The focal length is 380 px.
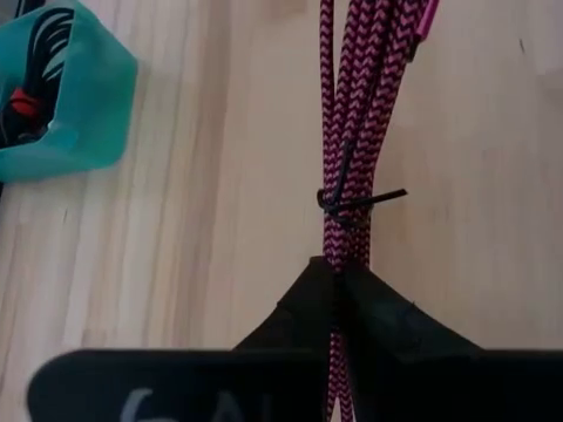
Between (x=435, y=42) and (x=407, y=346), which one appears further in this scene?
(x=435, y=42)

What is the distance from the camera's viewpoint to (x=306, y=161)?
251mm

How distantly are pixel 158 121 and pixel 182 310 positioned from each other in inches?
6.31

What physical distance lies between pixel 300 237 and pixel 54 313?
0.760 feet

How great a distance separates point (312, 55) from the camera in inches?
10.67

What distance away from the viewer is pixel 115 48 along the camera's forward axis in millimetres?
335

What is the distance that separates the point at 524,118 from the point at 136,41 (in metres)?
0.34

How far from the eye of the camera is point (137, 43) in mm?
368

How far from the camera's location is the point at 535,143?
191 millimetres

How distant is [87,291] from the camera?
31.6 cm

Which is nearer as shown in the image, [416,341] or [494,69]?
[416,341]

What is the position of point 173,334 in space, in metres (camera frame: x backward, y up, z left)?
(-0.266, -0.086, 0.075)

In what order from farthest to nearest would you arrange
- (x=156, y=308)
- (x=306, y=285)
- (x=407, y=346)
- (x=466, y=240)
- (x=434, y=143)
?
(x=156, y=308) → (x=434, y=143) → (x=466, y=240) → (x=306, y=285) → (x=407, y=346)

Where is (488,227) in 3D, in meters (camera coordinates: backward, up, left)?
(-0.192, -0.009, -0.108)

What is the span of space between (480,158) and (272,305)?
14.8 cm

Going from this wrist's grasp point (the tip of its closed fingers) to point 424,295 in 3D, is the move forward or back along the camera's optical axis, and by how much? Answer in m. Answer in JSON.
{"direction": "forward", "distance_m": 0.089}

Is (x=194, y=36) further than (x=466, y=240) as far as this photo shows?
Yes

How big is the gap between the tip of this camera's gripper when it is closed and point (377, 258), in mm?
113

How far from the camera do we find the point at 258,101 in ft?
0.93

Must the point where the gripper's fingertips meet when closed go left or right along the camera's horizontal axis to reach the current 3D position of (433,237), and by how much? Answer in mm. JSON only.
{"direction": "right", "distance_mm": 67}

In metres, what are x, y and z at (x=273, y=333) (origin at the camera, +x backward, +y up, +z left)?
(-0.064, -0.021, 0.001)

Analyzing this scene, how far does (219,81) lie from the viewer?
1.005 feet

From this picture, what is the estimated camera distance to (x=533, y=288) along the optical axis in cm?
17.6

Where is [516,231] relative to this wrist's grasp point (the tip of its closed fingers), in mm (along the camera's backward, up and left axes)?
(-77, 10, -103)

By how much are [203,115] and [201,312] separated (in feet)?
0.50

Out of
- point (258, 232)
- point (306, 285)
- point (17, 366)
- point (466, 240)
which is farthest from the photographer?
point (17, 366)

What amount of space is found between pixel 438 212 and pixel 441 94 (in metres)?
0.07
